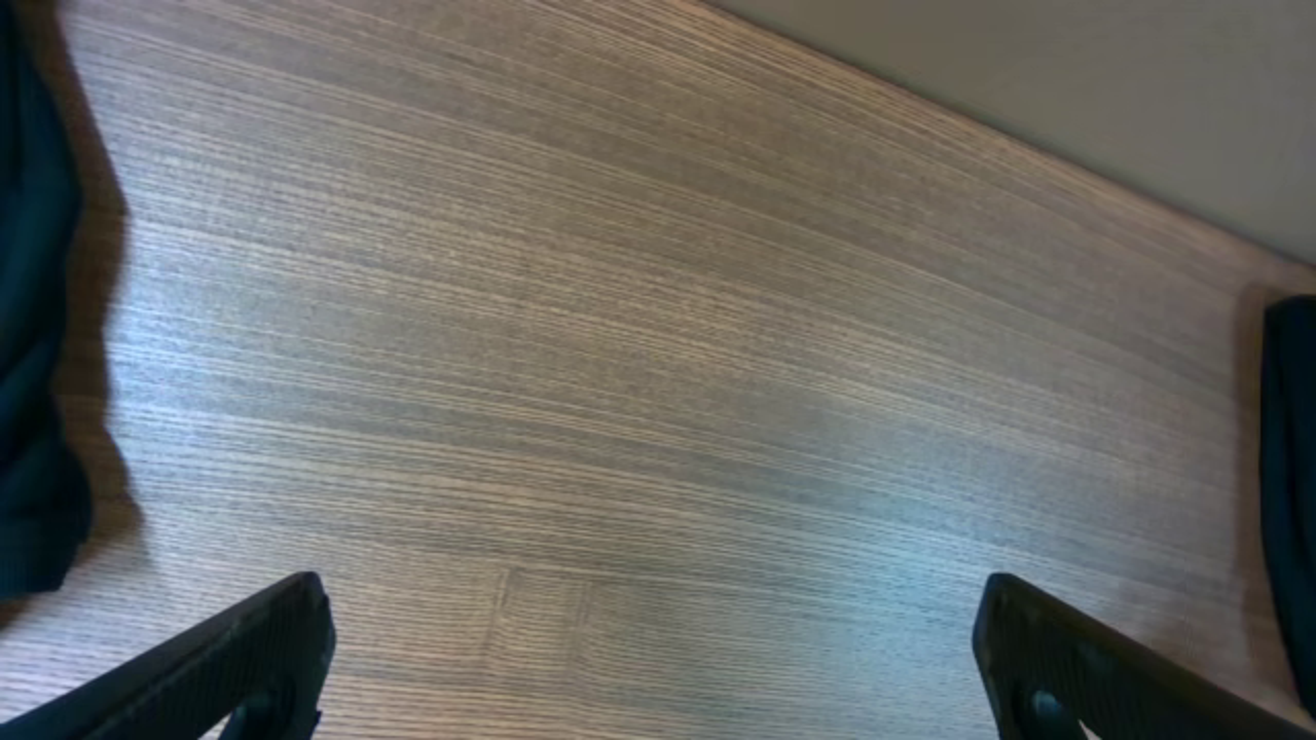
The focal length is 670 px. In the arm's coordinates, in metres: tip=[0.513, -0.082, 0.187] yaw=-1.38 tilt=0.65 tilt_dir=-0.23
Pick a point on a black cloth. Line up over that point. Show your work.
Black cloth: pixel (44, 482)
Going straight down, the gripper lands at: (516, 509)
Offset right in the image ≈ -0.154 m
Offset up in the image ≈ 0.011 m
Image right, in the arm's axes = (cos(yaw), sin(yaw)) = (cos(-1.38), sin(-1.38)) = (0.190, -0.982)
Image up, in the arm's axes = (-sin(yaw), cos(yaw)) = (0.982, 0.190)
Move = offset right * image right + offset up * image up = -0.154 * (0.190, -0.982) + 0.011 * (0.982, 0.190) = (-0.018, 0.153) m
Target = tip + move = (0.513, -0.082) + (-0.018, 0.153) = (0.495, 0.071) m
Distance to move = sqrt((-0.018)^2 + 0.153^2) = 0.154 m
Lined up before the move (within 0.02 m)? 0.154 >= 0.02, so no
